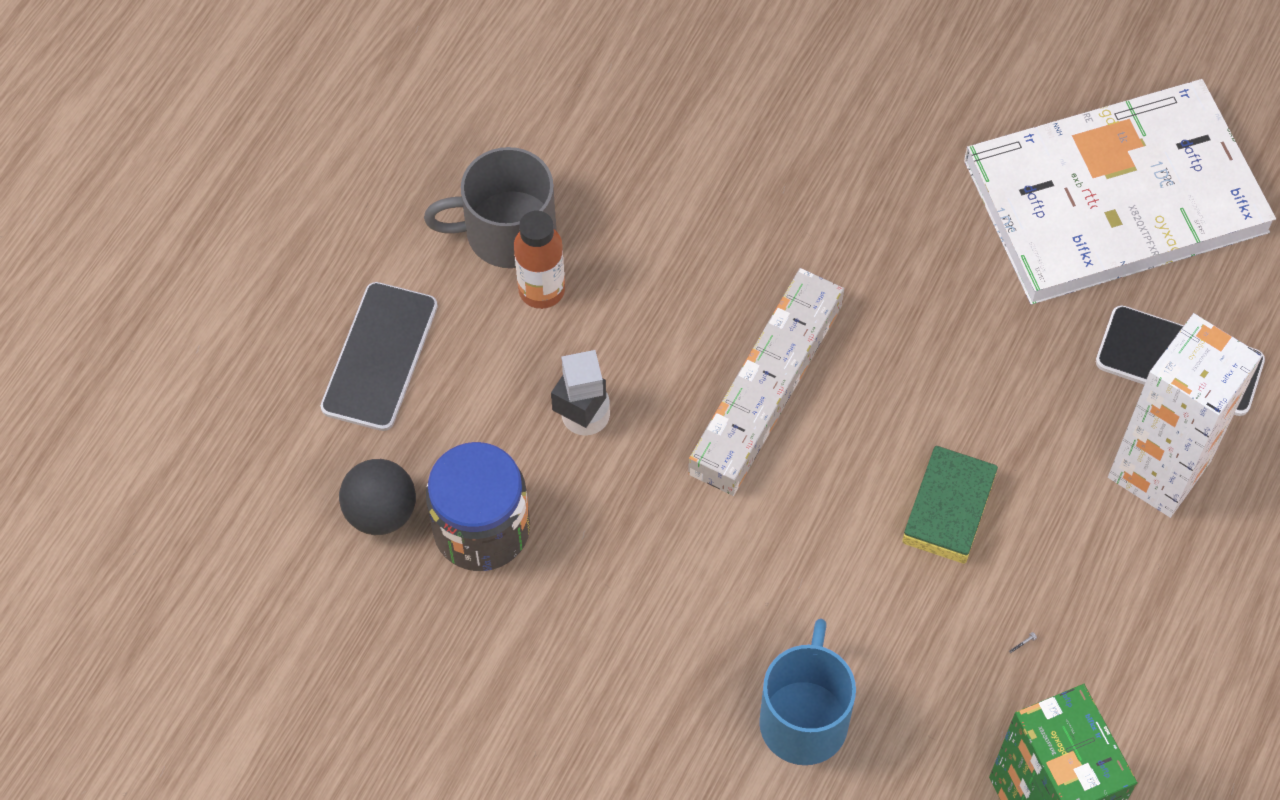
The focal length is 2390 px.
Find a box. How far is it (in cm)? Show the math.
Location: (765, 382)
Edges: (742, 367), (790, 395)
Span in pixels = sqrt((790 - 742)**2 + (395 - 367)**2) = 56 px
Actual span ~ 5.0 cm
Depth = focal length * actual span / span in pixels = 2390 * 5.0 / 56 = 213.4 cm
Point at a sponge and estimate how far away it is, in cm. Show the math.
Location: (949, 504)
Edges: (933, 553), (965, 455)
Span in pixels = sqrt((965 - 933)**2 + (553 - 455)**2) = 103 px
Actual span ~ 9.4 cm
Depth = focal length * actual span / span in pixels = 2390 * 9.4 / 103 = 218.1 cm
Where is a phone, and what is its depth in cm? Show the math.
Location: (379, 356)
Edges: (345, 343), (413, 369)
Span in pixels = sqrt((413 - 345)**2 + (369 - 343)**2) = 73 px
Actual span ~ 6.7 cm
Depth = focal length * actual span / span in pixels = 2390 * 6.7 / 73 = 219.4 cm
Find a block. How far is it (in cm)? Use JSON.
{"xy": [582, 375], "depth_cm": 207.3}
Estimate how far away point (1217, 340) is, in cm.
195.3
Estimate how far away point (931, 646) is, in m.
2.052
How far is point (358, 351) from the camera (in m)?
2.175
